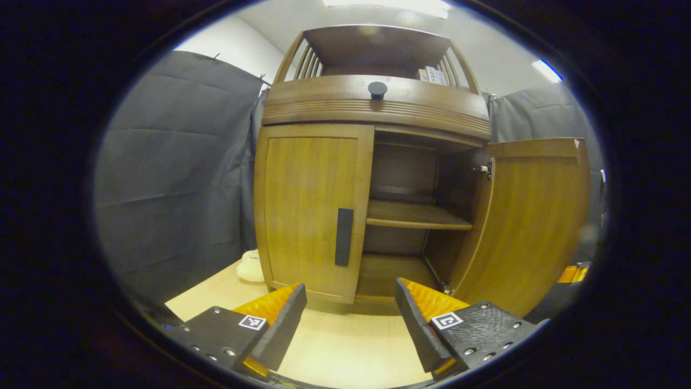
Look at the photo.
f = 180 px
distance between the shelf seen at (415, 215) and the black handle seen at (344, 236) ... 210 millimetres
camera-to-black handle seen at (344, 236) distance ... 354 millimetres
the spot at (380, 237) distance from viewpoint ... 738 millimetres
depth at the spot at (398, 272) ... 587 millimetres
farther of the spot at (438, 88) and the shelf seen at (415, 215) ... the shelf seen at (415, 215)
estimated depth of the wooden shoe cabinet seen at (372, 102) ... 319 millimetres
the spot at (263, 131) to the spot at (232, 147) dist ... 909 millimetres
